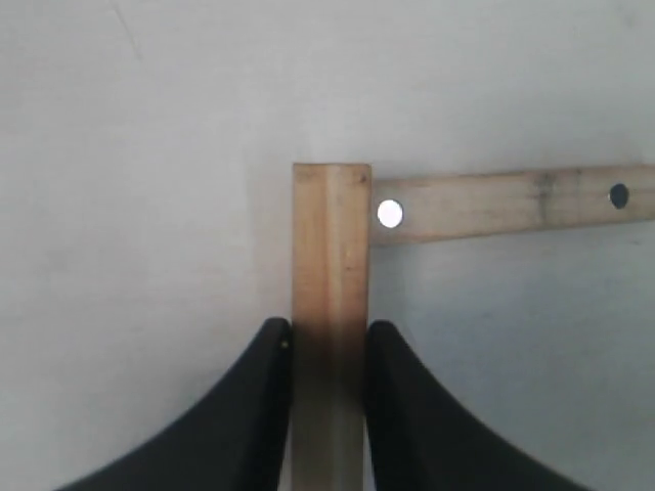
<question>From the camera, how far is the held stick @ <330, 265>?
[A] 11 cm [B] 6 cm</question>
<answer>A</answer>
<question>What distance separates point <111, 31> from the camera?
[A] 7 cm [B] 2 cm [C] 4 cm [D] 13 cm</question>
<answer>D</answer>
<question>Which is further into the scene, point <203, 432> or point <91, 376>?
[A] point <91, 376> [B] point <203, 432></question>
<answer>A</answer>
